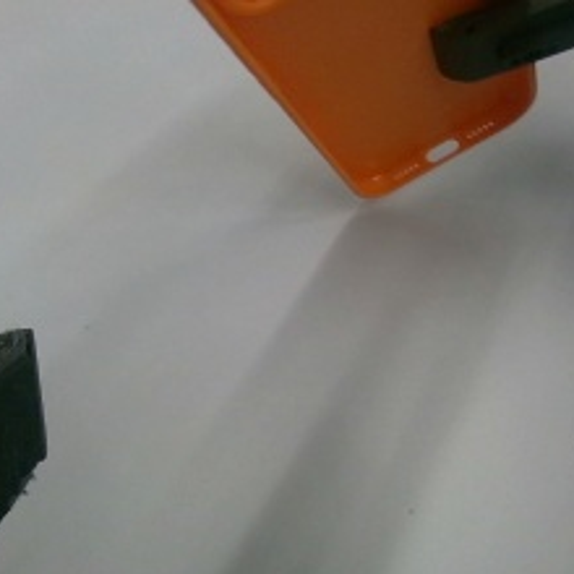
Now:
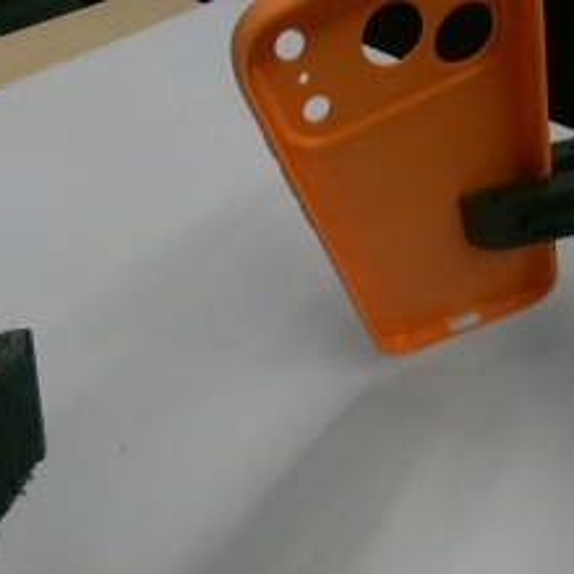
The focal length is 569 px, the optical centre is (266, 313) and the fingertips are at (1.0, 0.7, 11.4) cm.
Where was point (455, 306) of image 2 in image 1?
[431, 137]
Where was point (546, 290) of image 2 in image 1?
[525, 108]
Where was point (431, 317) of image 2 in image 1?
[407, 150]
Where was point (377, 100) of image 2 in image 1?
out of view
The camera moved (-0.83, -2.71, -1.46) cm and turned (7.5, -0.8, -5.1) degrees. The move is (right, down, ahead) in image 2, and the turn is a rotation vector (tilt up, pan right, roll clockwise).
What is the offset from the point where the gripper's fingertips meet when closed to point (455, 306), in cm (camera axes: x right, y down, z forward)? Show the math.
Same point in image 1: (431, 137)
Lens distortion: small
Without the rotation = (431, 137) rotated by (-7.5, 0.8, 5.1) degrees = (446, 230)
Shift in y = 230 - 306 = -76 px
Pixels from centre = 230 - 313 = -83 px
Depth = (focal length * move down - pixels from centre * move ahead) / shift = (569 * (-2.71) - (-83) * (-1.46)) / (-76) = (-1541.99 - 121.18) / (-76) = -1663.17 / (-76) = 21.9 cm
Right of the camera = (x - centre x) * depth / focal length = (455 - 266) * 21.9 / 569 = 7.3 cm
Down from the camera = (y - centre y) * depth / focal length = (306 - 313) * 21.9 / 569 = -0.3 cm
From the fingertips = (right, down, depth) - fingertips = (7.3, -0.3, 21.9) - (1.0, 0.7, 11.4) = (6.3, -1.0, 10.5) cm
Is that point where the fingertips would close? no
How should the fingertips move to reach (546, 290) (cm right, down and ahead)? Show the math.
Same point in image 1: (525, 108)
Lens distortion: small
Without the rotation = (525, 108) rotated by (-7.5, 0.8, 5.1) degrees = (539, 211)
Shift in y = 211 - 290 = -79 px
Pixels from centre = 211 - 313 = -102 px
Depth = (focal length * move down - pixels from centre * move ahead) / shift = (569 * (-2.71) - (-102) * (-1.46)) / (-79) = (-1541.99 - 148.92) / (-79) = -1690.91 / (-79) = 21.4 cm
Right of the camera = (x - centre x) * depth / focal length = (546 - 266) * 21.4 / 569 = 10.5 cm
Down from the camera = (y - centre y) * depth / focal length = (290 - 313) * 21.4 / 569 = -0.9 cm
From the fingertips = (right, down, depth) - fingertips = (10.5, -0.9, 21.4) - (1.0, 0.7, 11.4) = (9.5, -1.6, 10.0) cm
Is that point where the fingertips would close? no
